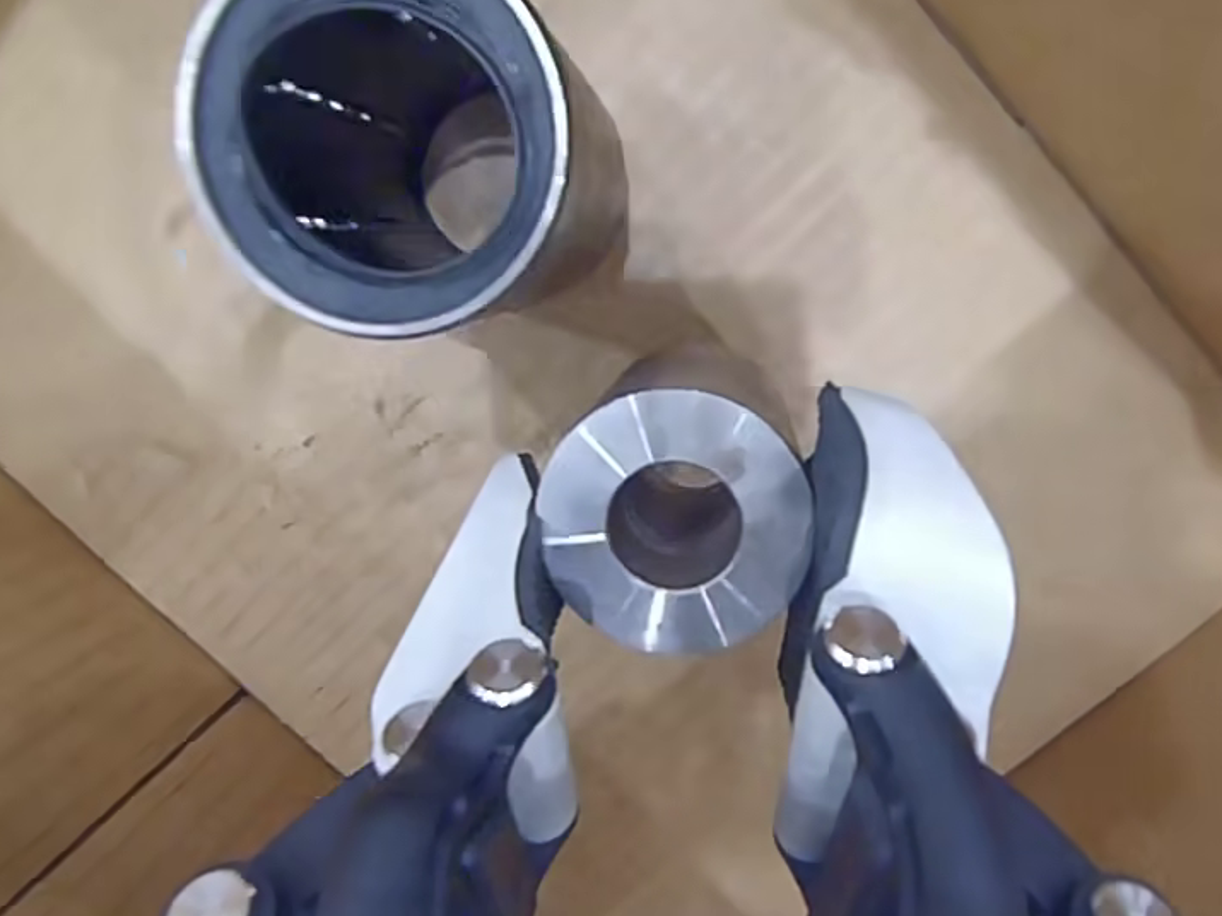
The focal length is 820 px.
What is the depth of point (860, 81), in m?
0.160
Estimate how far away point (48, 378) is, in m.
0.178
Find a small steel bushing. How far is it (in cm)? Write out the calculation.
Pixel: (599, 576)
Endpoints: (610, 389), (742, 638)
Apparent size = √((742 - 610)² + (638 - 389)²) = 282 px
True size ≈ 3.7 cm
Depth = focal length × true size / apparent size = 820 × 3.7 / 282 = 10.8 cm
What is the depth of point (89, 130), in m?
0.166
